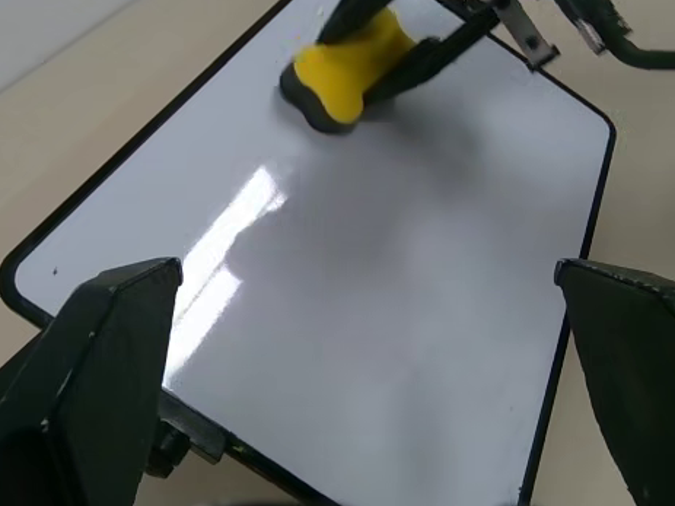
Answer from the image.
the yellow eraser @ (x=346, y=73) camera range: 252 millimetres
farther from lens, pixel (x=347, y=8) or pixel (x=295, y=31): Pixel (x=295, y=31)
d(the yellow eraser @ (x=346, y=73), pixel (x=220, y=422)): 156 millimetres
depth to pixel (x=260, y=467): 191 millimetres
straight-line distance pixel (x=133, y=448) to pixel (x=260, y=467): 122 millimetres
